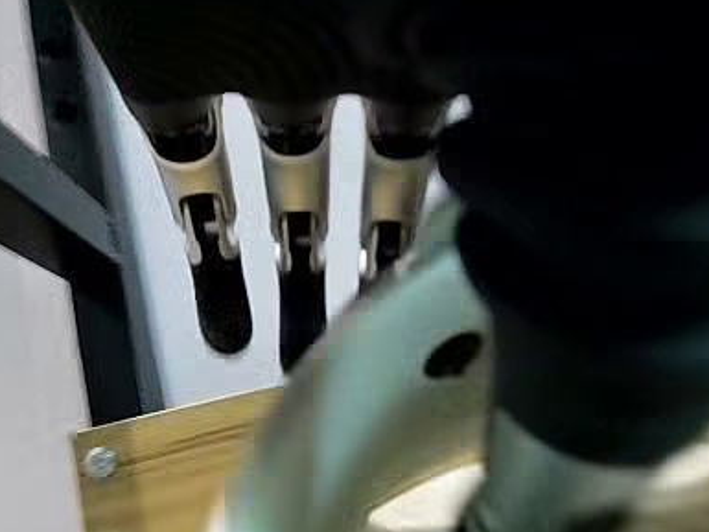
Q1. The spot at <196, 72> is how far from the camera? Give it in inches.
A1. It's roughly 2.9 in from the lens.

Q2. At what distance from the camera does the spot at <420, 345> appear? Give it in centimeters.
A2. The camera is 9.1 cm from the spot at <420, 345>.

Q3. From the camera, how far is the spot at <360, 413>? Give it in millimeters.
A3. 101 mm, roughly.

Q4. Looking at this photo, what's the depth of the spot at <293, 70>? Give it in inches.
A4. The depth is 2.7 in.

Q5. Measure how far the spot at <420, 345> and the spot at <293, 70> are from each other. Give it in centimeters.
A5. Roughly 4.4 cm.

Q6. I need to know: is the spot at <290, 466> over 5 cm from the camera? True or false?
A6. true

